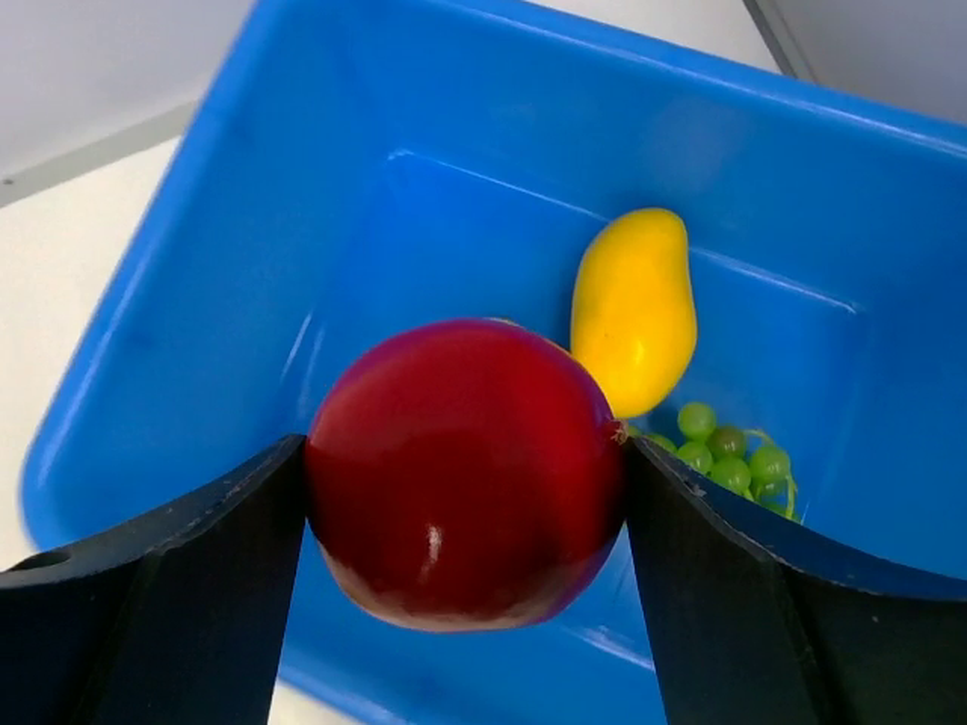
Query: Do you know how wide the red apple is?
Result: My estimate is 67 mm.
Query: I'm trying to tell which is farther from the camera, the green round fruit located at x=697, y=419 or the blue bin.
Result: That would be the blue bin.
Query: what depth is the red apple at
Result: I'd estimate 115 mm.
Query: Give the 3D distance separating the green round fruit located at x=697, y=419 and the blue bin located at x=398, y=165.
Result: Roughly 247 mm in a straight line.
